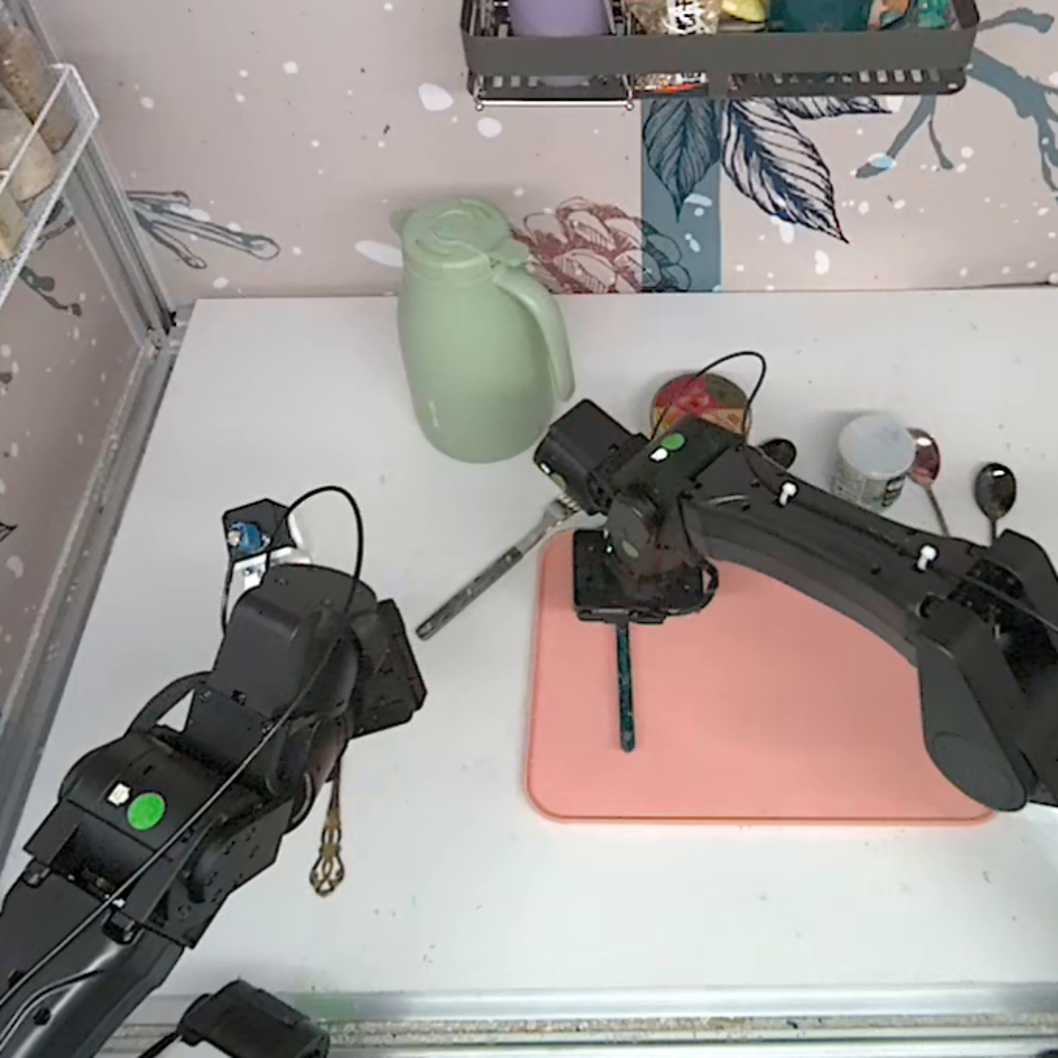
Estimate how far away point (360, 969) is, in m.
0.813
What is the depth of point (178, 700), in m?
0.537
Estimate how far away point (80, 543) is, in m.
1.103
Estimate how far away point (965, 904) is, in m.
0.846
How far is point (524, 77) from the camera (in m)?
0.912
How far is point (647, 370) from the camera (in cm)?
117.4
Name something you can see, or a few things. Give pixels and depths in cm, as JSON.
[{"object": "green thermos jug", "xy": [482, 331], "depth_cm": 96.7}, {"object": "small snack packet", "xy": [697, 7], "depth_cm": 85.9}]
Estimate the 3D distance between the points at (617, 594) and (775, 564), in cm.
21.4
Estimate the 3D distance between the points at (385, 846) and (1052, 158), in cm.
92.0
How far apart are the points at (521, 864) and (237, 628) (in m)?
0.423
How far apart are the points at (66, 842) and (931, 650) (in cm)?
40.2
